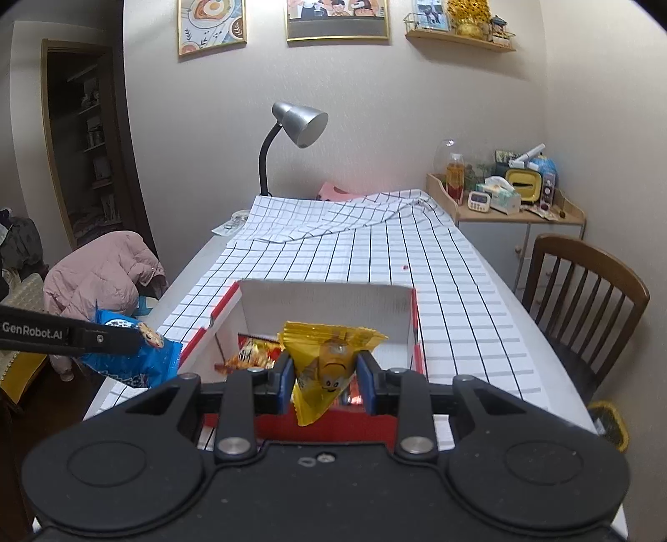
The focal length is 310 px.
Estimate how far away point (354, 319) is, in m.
0.483
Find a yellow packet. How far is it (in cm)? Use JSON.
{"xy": [323, 350], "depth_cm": 13.6}
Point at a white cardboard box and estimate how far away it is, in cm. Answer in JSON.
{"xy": [253, 307], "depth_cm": 50.6}
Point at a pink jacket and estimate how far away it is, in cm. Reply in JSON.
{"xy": [103, 272], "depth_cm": 93.0}
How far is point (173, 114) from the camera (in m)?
1.041
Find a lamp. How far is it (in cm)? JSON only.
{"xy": [304, 123], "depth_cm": 82.5}
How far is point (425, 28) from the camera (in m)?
0.803
